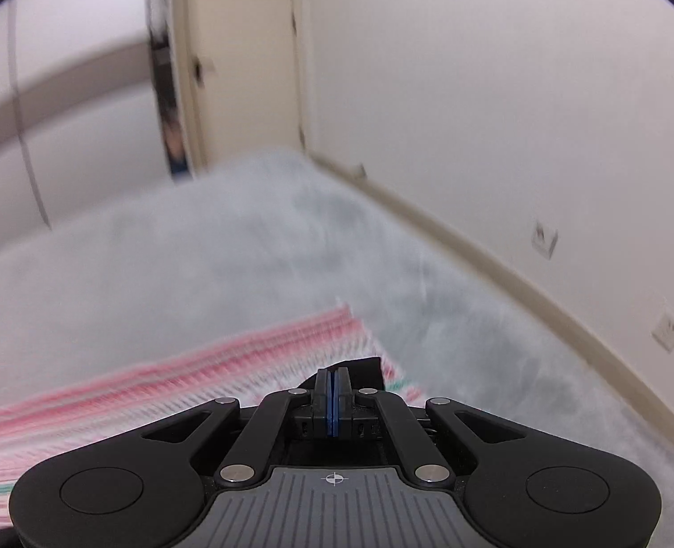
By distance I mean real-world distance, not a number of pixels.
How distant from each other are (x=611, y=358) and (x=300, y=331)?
100.2 cm

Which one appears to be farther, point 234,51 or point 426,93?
point 234,51

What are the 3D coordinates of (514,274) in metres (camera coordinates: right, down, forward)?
(0.654, -0.006, 1.102)

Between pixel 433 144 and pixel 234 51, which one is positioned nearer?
pixel 433 144

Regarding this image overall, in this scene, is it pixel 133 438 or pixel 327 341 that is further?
pixel 327 341

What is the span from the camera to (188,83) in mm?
1585

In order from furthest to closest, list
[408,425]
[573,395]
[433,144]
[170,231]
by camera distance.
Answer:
[433,144]
[170,231]
[573,395]
[408,425]

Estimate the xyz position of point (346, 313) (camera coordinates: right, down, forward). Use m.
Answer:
(0.013, 0.054, 0.452)

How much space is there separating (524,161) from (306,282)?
0.846m

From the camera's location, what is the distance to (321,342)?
411mm

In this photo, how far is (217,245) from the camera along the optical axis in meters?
0.635

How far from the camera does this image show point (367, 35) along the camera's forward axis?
4.301 feet

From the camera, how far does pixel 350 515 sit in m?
0.043

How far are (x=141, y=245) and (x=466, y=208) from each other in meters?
1.124

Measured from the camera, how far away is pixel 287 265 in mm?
556

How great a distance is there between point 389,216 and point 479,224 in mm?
696

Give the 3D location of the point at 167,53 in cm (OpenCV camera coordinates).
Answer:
(-85.0, -113.7, 124.3)

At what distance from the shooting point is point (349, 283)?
1.649 ft

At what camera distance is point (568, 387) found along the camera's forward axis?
0.301 m

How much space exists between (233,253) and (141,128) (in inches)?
53.88

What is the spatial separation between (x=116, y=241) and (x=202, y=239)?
29.1 cm

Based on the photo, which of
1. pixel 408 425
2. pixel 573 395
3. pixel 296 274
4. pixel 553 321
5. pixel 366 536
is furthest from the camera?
pixel 553 321

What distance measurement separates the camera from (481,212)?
45.49 inches
